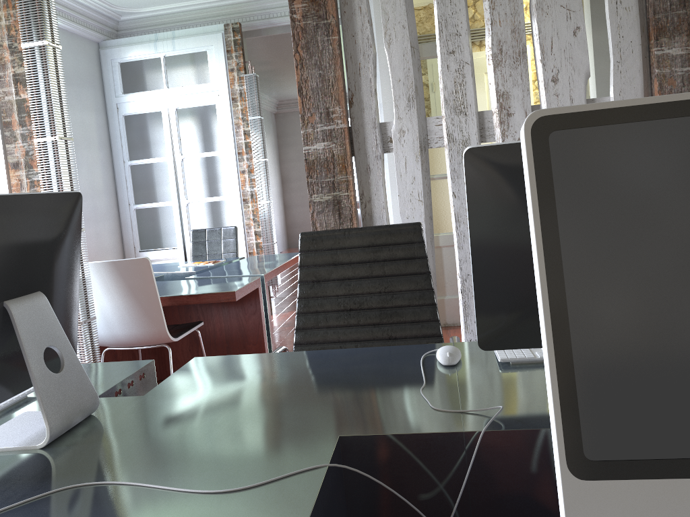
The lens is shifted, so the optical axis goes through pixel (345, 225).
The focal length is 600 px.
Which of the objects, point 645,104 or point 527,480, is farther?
point 527,480

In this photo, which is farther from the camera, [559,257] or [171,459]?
[171,459]

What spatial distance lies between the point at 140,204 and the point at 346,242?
4356mm

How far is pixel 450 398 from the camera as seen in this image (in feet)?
3.82

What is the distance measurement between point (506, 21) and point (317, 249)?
1088 millimetres

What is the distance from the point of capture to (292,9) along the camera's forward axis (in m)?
2.25

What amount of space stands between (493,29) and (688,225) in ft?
6.04

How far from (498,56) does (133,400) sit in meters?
1.69

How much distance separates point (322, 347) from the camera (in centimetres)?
194

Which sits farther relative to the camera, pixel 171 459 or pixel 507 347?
pixel 507 347

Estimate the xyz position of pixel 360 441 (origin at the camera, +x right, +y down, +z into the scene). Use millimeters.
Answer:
(26, 376, 1038)

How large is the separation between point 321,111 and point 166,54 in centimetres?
396

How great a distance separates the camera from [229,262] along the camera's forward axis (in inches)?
187

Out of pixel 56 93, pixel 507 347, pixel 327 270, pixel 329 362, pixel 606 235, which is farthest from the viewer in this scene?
pixel 56 93

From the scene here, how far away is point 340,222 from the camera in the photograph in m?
2.29

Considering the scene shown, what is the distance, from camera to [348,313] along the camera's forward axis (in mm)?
1960

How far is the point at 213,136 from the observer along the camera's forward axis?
6043 mm

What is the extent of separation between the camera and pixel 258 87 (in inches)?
219

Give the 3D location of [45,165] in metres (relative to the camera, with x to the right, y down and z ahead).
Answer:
(-1.27, -0.25, 2.53)

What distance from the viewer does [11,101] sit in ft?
8.36

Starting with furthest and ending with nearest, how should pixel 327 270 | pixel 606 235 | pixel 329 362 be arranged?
pixel 327 270
pixel 329 362
pixel 606 235

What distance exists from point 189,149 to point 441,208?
9.32ft

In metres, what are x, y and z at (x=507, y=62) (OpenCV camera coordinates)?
(0.60, -0.60, 2.19)
